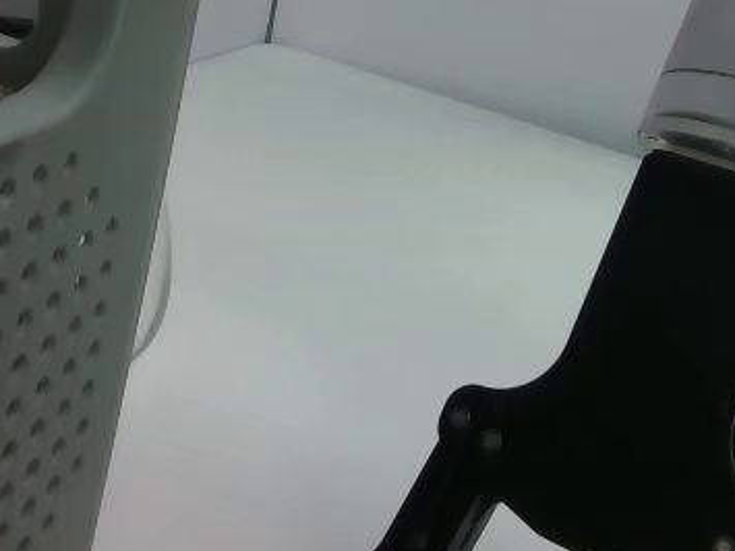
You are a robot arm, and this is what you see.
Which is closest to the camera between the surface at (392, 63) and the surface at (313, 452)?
the surface at (313, 452)
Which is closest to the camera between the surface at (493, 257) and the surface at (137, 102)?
the surface at (137, 102)
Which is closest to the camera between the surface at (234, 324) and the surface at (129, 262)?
the surface at (129, 262)
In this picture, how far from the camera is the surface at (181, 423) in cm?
~41.9cm
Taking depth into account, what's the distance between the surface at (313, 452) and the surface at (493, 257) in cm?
~20.8cm
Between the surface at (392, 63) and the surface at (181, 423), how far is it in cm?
~47.8cm
